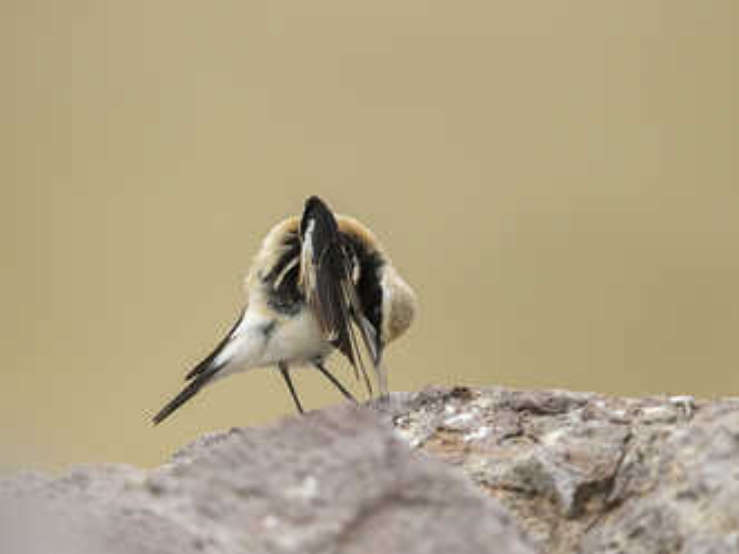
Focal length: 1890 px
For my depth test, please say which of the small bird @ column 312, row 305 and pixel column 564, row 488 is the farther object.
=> The small bird @ column 312, row 305 is the more distant one.
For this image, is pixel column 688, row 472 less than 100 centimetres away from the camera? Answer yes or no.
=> yes
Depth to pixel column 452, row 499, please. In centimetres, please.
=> Looks like 53.2 centimetres.
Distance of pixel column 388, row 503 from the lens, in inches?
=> The camera is 21.0 inches from pixel column 388, row 503.
